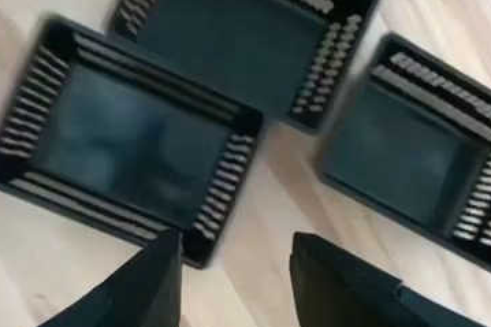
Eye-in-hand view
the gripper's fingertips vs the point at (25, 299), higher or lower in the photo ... Higher
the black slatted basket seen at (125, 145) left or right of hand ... Left
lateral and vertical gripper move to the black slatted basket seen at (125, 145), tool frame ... 6.7 centimeters to the left, 4.5 centimeters down
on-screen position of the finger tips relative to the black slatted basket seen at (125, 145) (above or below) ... Below
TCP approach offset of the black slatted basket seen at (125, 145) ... 22.1 centimeters
